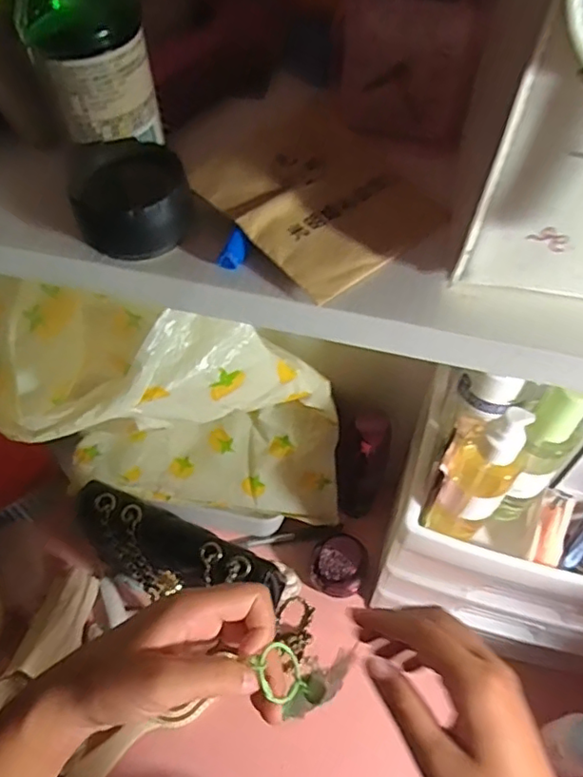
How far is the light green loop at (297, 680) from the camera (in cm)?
31.1
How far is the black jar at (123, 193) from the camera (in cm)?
23.5
